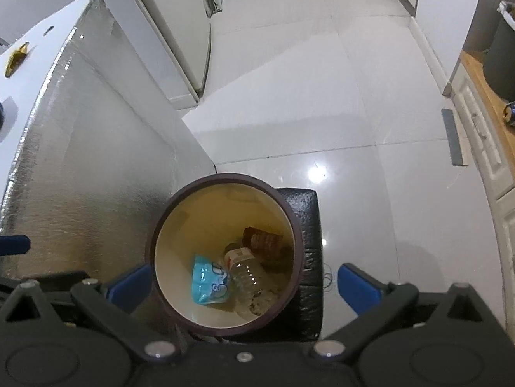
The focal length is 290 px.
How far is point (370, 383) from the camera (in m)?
0.042
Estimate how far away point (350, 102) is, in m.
1.031
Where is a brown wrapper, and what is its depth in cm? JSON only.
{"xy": [264, 240], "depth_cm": 60.4}
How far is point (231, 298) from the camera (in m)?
0.543
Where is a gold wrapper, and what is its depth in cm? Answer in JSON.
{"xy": [16, 59], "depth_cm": 36.0}
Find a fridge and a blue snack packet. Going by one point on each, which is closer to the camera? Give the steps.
Fridge: pixel (171, 2), depth ≈ 88.4 cm
Blue snack packet: pixel (208, 282), depth ≈ 52.4 cm
Compare the depths: 52.4 < 88.4
Closer: blue snack packet
